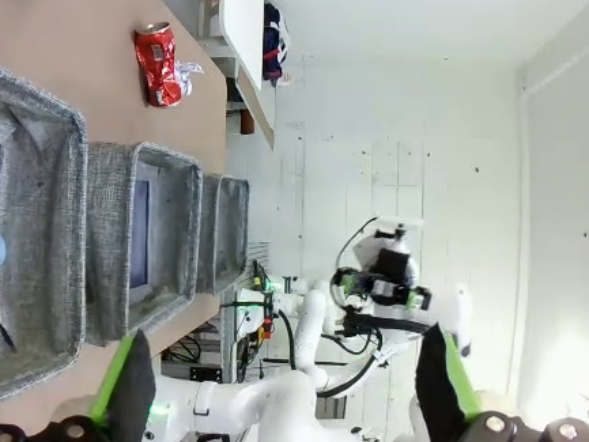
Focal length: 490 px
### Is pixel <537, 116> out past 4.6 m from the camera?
No.

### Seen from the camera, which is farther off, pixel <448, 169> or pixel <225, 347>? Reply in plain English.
For pixel <448, 169> versus pixel <225, 347>, the deeper object is pixel <448, 169>.

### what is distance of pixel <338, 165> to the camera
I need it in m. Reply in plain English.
Pixel <338, 165> lies at roughly 3.48 m from the camera.

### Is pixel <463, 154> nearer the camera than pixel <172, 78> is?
No.

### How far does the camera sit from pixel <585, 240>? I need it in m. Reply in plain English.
The distance between the lens and pixel <585, 240> is 2.46 m.

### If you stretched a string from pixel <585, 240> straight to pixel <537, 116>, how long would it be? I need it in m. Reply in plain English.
The Euclidean distance from pixel <585, 240> to pixel <537, 116> measures 1.03 m.

